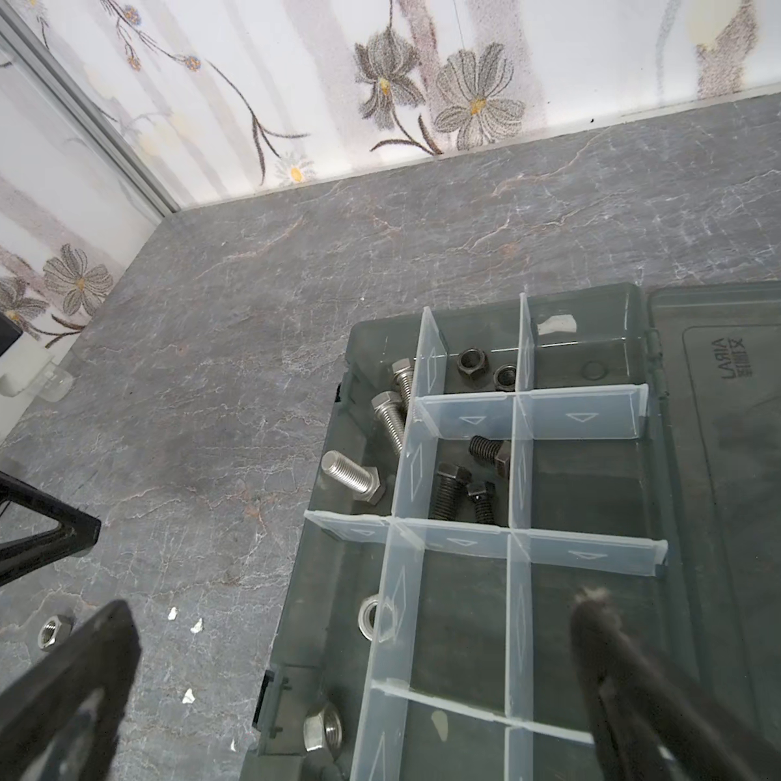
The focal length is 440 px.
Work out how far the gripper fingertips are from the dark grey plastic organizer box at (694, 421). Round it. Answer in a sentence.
The fingertips are 25 centimeters from the dark grey plastic organizer box.
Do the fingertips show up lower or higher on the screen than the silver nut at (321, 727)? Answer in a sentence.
The fingertips are higher in the image.
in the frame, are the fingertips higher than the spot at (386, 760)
Yes.
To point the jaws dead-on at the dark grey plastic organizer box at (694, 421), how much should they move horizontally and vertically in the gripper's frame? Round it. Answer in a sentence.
To center the dark grey plastic organizer box at (694, 421) on the tool axis, the gripper moves 20 centimeters to the right and 4 centimeters down.
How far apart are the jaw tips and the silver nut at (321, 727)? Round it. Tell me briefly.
Around 19 centimeters, I'd say.
